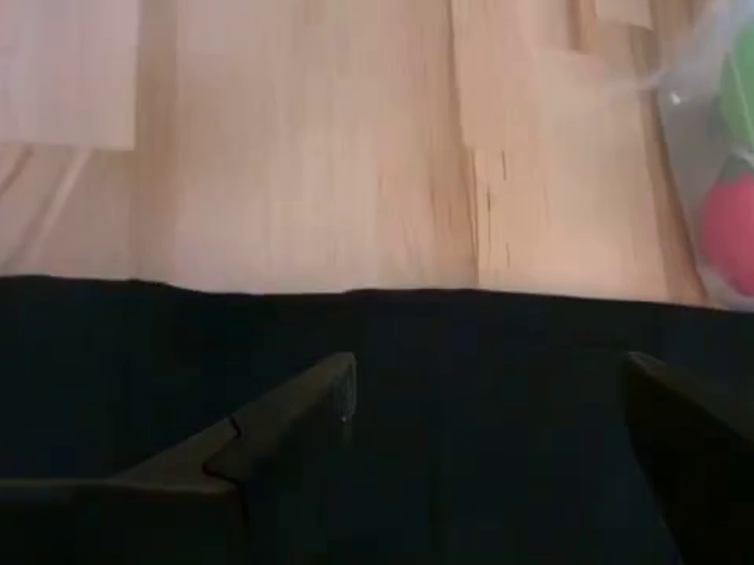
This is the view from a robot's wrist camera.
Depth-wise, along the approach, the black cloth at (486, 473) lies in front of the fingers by 71 mm.
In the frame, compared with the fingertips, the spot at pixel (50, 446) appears lower.
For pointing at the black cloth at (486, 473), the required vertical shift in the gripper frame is down.
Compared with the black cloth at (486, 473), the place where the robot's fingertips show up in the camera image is higher.
